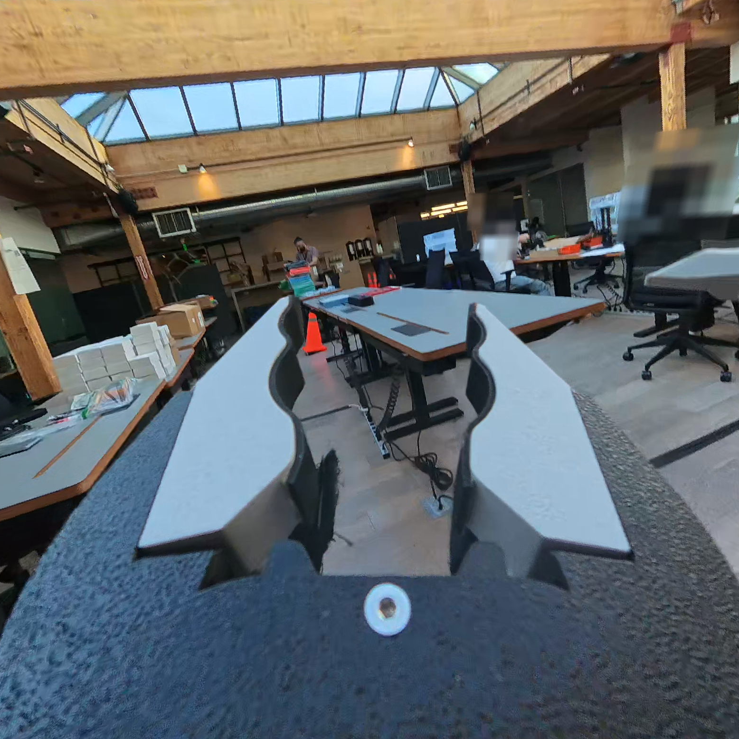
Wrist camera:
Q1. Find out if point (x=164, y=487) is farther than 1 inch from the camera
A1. yep

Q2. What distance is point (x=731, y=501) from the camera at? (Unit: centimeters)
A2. approximately 145.0 centimeters

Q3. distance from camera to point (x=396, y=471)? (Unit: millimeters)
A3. approximately 2170 millimeters

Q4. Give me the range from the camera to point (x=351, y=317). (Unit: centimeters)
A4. approximately 241.4 centimeters

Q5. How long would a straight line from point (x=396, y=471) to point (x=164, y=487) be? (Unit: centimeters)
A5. approximately 217.3 centimeters

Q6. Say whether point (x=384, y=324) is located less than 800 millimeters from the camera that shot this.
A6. nope

